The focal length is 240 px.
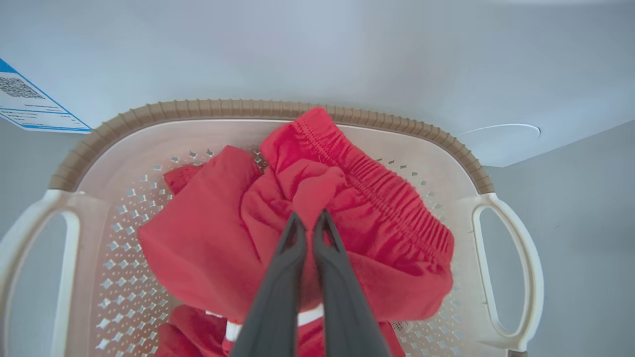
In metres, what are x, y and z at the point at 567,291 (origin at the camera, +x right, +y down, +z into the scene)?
(0.364, 0.175, 0.325)

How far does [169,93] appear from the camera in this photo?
0.158 m

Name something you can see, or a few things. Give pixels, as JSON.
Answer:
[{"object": "basket", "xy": [198, 107]}, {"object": "clothes", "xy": [223, 248]}]

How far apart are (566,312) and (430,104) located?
1.280 feet

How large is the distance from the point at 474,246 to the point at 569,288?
347mm

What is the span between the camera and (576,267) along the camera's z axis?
0.338 metres

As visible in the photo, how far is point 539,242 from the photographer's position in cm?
34.2

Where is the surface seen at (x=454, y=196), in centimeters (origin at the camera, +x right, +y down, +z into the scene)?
(9.0, 1.7, 15.6)

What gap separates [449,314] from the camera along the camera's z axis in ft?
0.523

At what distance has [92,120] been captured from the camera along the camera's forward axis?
0.182 metres

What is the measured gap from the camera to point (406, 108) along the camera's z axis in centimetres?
18.7

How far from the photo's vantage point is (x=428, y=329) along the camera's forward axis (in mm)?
171

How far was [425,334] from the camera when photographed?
6.81 inches

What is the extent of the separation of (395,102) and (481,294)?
13.7 cm

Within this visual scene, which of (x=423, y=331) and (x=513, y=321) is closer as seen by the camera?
(x=423, y=331)

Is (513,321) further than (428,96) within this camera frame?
Yes
